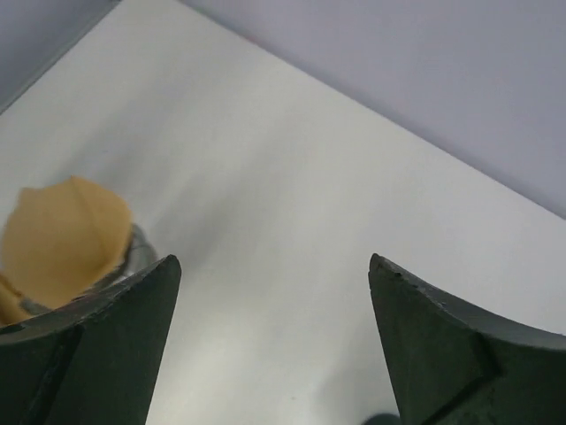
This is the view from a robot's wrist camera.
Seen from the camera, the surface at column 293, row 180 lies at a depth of 569 millimeters.
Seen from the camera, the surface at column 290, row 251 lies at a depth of 533 millimeters.
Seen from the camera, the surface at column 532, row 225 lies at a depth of 564 millimeters.
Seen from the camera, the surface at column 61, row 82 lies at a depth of 604 millimeters.
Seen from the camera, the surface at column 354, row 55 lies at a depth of 549 millimeters.
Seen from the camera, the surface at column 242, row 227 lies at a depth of 541 millimeters.
